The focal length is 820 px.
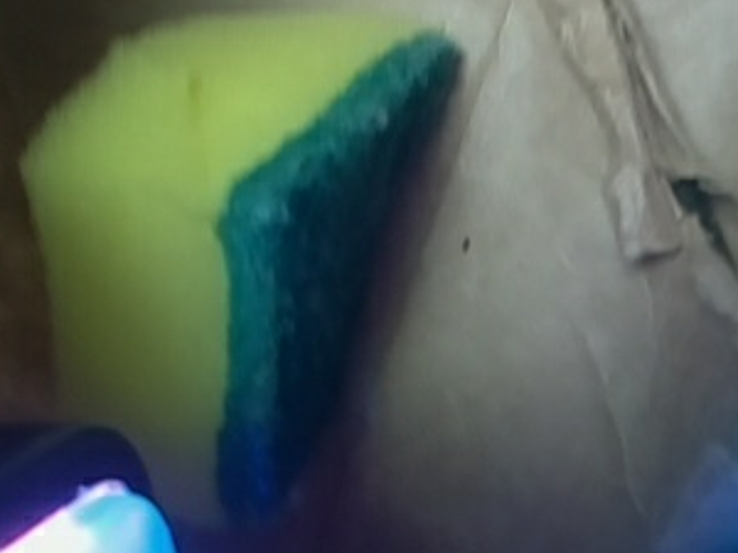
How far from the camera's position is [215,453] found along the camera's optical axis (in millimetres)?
92

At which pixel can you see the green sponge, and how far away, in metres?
(244, 259), 0.077 metres

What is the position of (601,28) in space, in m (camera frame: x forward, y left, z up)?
(0.091, -0.027, 0.029)

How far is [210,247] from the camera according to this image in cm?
7.8

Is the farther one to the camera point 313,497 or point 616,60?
point 313,497

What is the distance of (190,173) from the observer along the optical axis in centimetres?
7.7

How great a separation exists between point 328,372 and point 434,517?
25 mm

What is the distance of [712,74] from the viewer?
0.307ft

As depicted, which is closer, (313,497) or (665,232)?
(665,232)

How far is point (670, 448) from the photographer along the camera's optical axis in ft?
0.298

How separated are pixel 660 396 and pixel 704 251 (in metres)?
0.018

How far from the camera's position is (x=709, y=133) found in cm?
9.4

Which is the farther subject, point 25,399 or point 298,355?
point 25,399

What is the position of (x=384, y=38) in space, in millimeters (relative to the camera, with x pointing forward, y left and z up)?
(96, -2, 29)

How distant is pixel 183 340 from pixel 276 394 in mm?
11

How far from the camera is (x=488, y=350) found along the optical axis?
103 mm

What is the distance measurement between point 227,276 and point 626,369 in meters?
0.047

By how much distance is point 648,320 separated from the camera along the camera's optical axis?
91mm
